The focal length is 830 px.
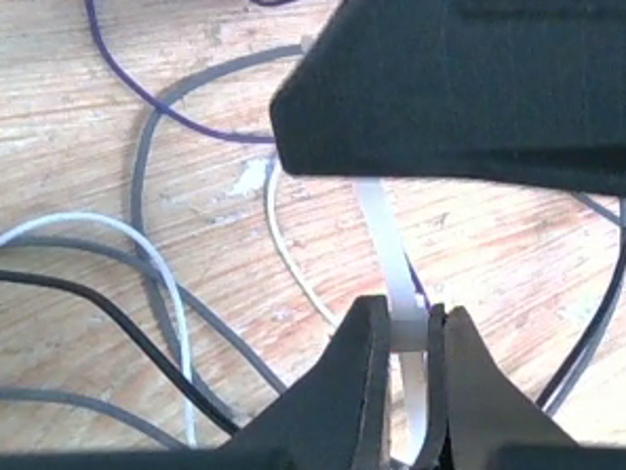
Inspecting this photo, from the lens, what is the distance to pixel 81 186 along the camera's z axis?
0.226 meters

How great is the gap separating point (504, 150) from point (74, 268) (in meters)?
0.143

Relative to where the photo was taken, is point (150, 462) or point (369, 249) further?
point (369, 249)

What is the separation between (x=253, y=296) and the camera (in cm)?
23.3

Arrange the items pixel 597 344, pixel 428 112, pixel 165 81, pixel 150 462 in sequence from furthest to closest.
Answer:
pixel 597 344
pixel 165 81
pixel 428 112
pixel 150 462

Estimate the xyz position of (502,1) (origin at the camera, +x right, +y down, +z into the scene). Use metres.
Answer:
(0.023, -0.029, 0.100)

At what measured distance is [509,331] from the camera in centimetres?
25.5

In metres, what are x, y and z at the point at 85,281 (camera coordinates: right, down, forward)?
(-0.058, 0.012, 0.221)

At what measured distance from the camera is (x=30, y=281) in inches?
8.51

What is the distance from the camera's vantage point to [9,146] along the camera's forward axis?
22.3 centimetres

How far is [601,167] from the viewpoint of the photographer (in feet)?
0.330

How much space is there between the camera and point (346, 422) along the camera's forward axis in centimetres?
8.9

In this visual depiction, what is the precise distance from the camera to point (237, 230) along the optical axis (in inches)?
9.31

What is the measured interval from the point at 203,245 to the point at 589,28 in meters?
0.152

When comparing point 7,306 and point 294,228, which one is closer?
point 7,306

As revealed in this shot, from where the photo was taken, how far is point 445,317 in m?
0.129

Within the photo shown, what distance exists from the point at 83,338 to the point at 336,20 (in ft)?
0.436

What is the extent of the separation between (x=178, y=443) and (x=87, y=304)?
43mm

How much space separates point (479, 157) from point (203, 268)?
13.3cm

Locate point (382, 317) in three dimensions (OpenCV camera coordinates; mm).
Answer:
(11, 13, 132)

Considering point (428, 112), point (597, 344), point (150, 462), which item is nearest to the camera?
point (150, 462)

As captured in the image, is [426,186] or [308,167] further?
[426,186]
